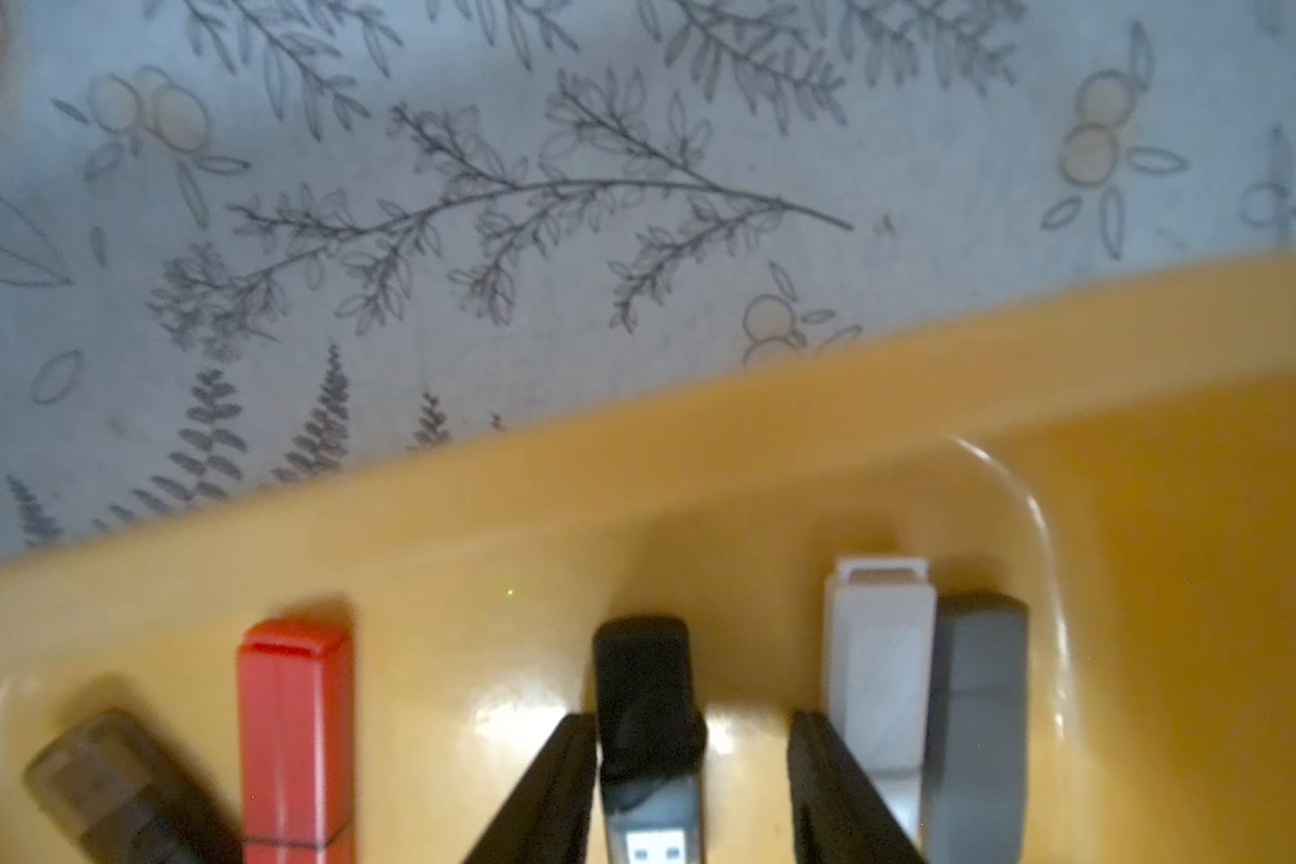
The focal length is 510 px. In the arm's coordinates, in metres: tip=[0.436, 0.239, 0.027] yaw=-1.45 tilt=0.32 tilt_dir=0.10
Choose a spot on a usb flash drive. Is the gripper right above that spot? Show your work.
Usb flash drive: at (123, 801)
Going straight down, the gripper lands at: (695, 740)
Gap right in the image: about -0.109 m
Gap up in the image: about -0.014 m
Image right, in the arm's axes = (cos(yaw), sin(yaw)) = (cos(-1.45), sin(-1.45)) = (0.121, -0.993)
Image up, in the arm's axes = (-sin(yaw), cos(yaw)) = (0.993, 0.121)
Move = gap right * image right + gap up * image up = -0.109 * (0.121, -0.993) + (-0.014) * (0.993, 0.121) = (-0.027, 0.107) m
Target = tip + move = (0.436, 0.239) + (-0.027, 0.107) = (0.409, 0.346) m
Length of the move = sqrt((-0.027)^2 + 0.107^2) = 0.110 m
Lined up (within 0.02 m)? 0.110 >= 0.02, so no
